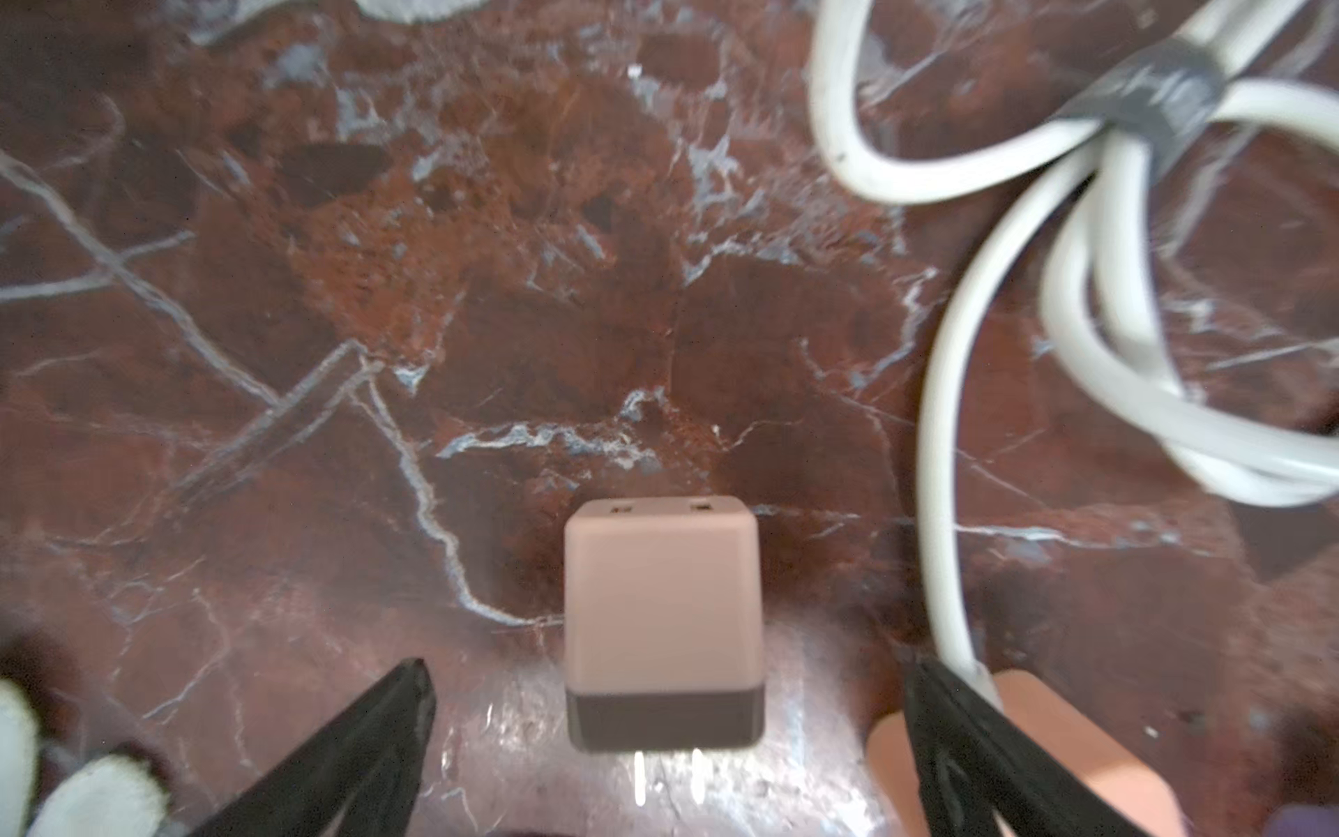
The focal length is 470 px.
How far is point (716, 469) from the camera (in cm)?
11.8
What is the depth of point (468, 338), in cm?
11.7
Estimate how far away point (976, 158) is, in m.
0.103
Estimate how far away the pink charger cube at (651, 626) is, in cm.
9.4
